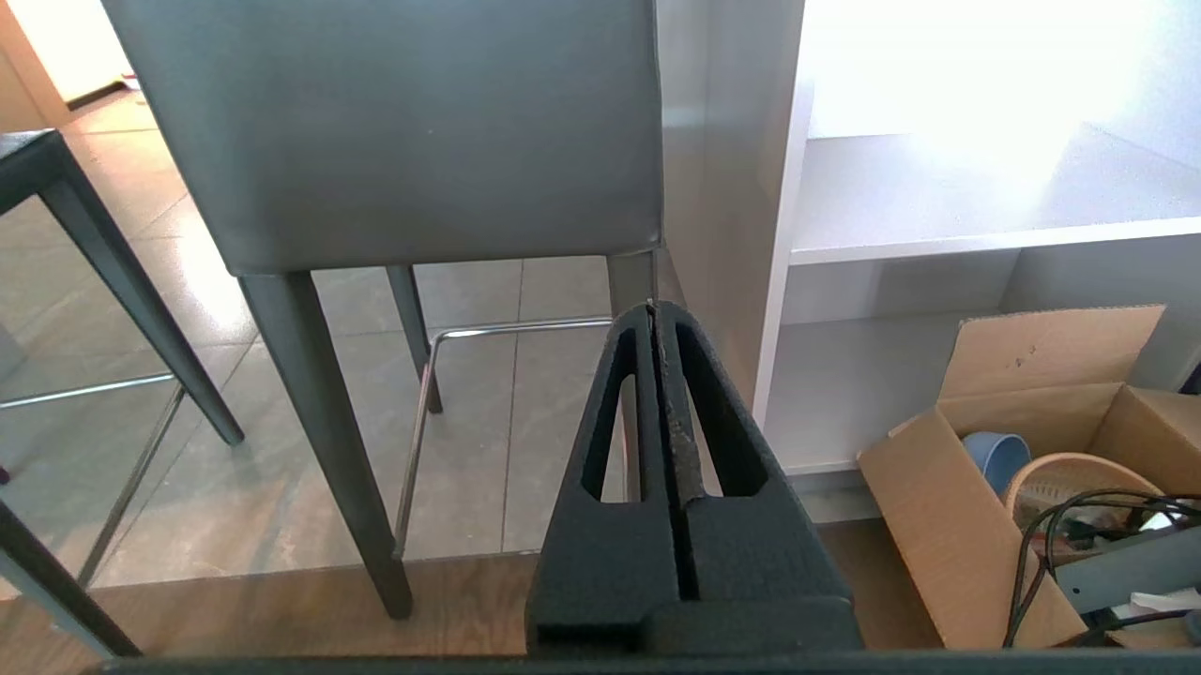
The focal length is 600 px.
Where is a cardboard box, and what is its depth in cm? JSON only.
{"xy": [1040, 364], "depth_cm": 69.7}
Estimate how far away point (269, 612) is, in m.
0.81
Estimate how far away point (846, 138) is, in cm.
84.2
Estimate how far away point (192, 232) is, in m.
1.78
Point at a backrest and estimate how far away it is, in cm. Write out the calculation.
Location: (398, 129)
Edges: (164, 136), (661, 136)
Span in the image = 661 - 164 = 497 px
Actual span ~ 36.7 cm
Depth = focal length * actual span / span in the image = 600 * 36.7 / 497 = 44.3 cm
